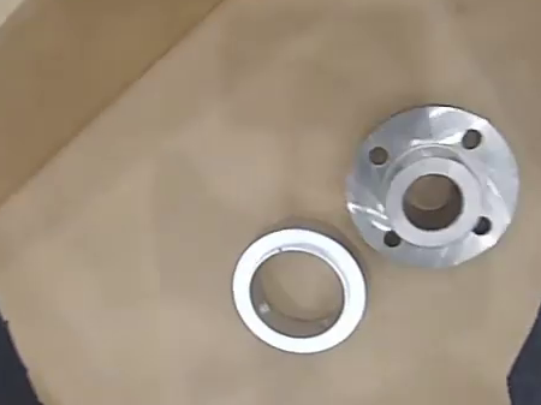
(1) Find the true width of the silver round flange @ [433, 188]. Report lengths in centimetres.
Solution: Probably around 5.5 centimetres.
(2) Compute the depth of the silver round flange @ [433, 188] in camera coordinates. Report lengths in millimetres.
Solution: 194 millimetres, roughly.
